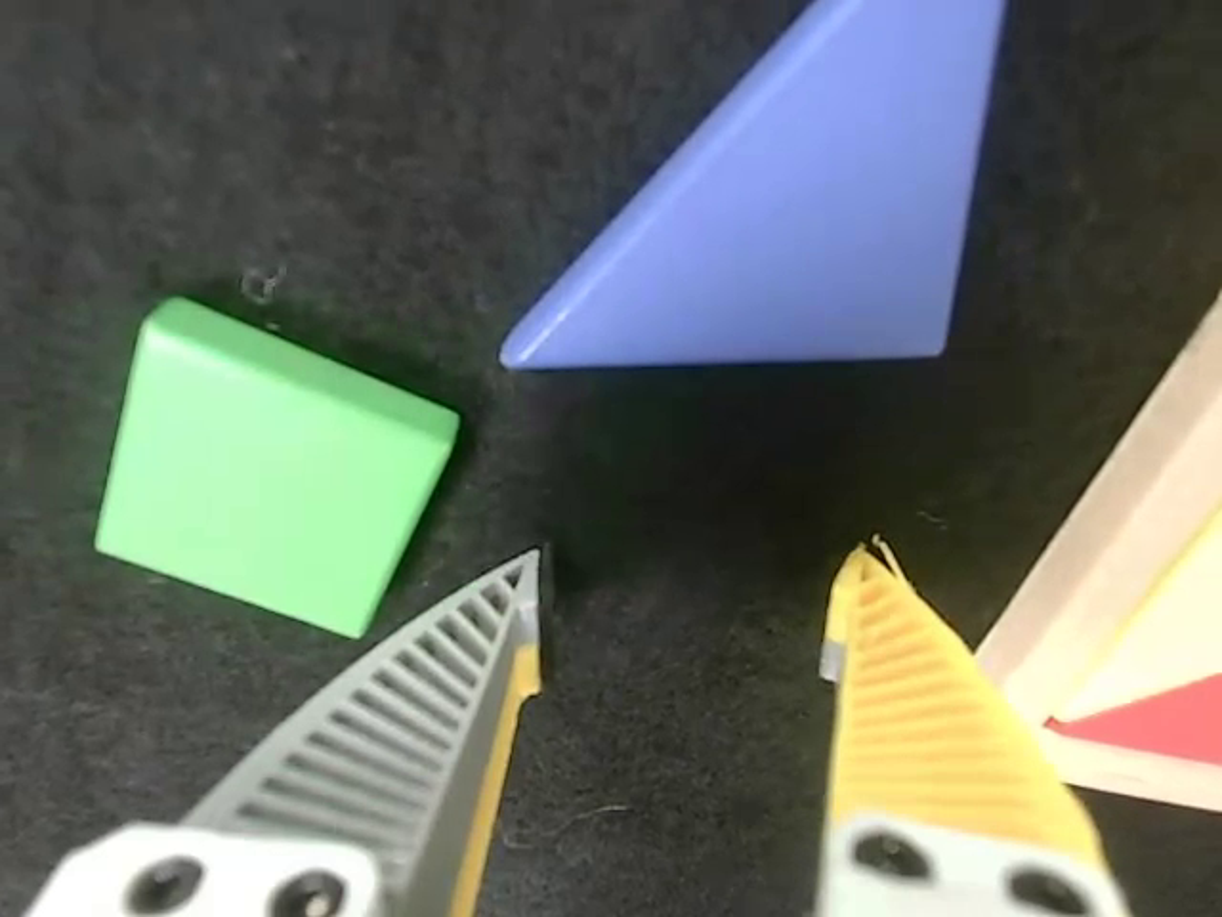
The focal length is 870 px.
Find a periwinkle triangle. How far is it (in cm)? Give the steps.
Location: (802, 218)
Opposite edges: (749, 71), (758, 361)
Span in the image = √((758 - 749)² + (361 - 71)²) = 290 px
Physical span ≈ 2.9 cm
Depth = focal length · physical span / span in the image = 870 · 2.9 / 290 = 8.7 cm
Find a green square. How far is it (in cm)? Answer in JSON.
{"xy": [277, 465], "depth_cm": 10.2}
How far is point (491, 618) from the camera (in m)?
0.104
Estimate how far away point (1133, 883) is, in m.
0.158
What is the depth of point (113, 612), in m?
0.127
